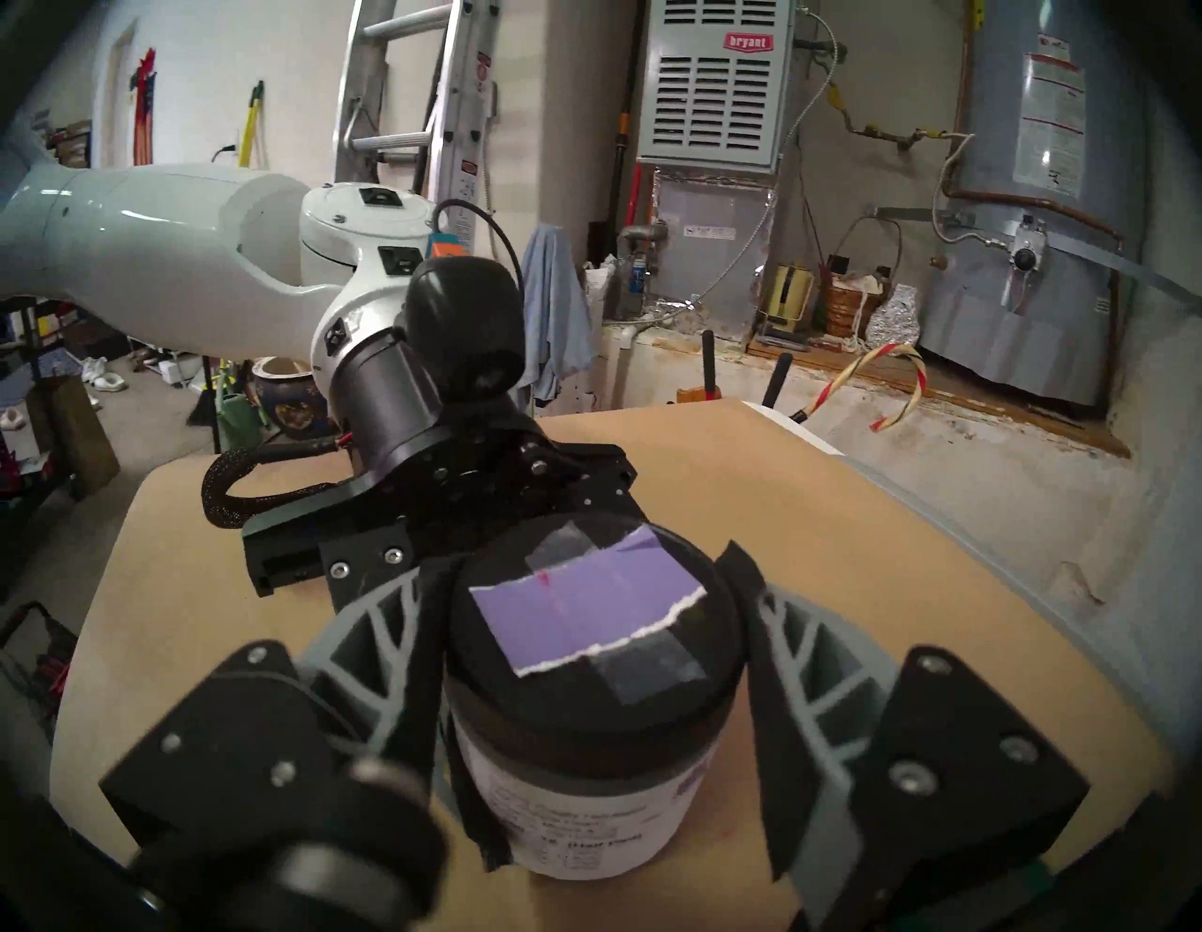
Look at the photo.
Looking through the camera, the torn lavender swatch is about 9.8 centimetres away.
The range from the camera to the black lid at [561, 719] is 7.8 centimetres.
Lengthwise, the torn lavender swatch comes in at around 4.7 centimetres.
